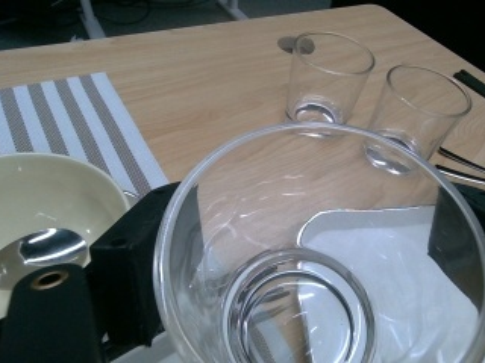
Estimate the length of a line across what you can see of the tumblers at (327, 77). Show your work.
Physical size ≈ 6.8 cm
Opposite edges: (290, 77), (367, 77)
Size in the image = 367 - 290 = 77 px
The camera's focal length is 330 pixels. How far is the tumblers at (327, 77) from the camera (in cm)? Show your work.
Depth = focal length * physical size / size in the image = 330 * 6.8 / 77 = 29.1 cm
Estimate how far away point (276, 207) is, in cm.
12.8
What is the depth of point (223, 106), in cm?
34.7
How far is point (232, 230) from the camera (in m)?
0.118
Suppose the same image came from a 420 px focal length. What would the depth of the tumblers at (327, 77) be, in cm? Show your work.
Depth = focal length * physical size / size in the image = 420 * 6.8 / 77 = 37.1 cm
